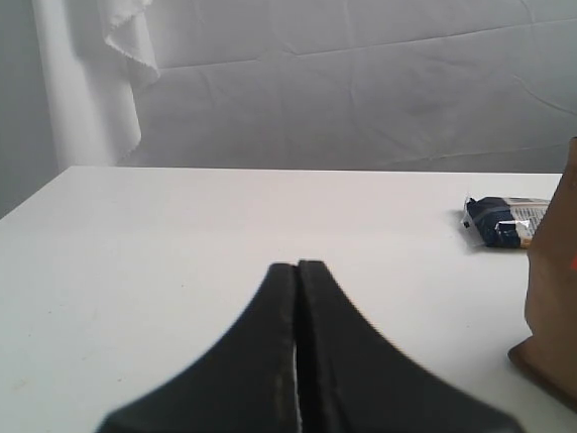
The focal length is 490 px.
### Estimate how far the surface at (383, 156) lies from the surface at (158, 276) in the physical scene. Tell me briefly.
0.596 metres or so.

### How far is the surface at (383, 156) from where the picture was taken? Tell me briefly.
I'd say 0.963 metres.

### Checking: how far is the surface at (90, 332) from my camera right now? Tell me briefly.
Somewhere near 0.422 metres.

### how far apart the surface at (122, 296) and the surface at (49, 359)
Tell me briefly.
The distance is about 0.080 metres.

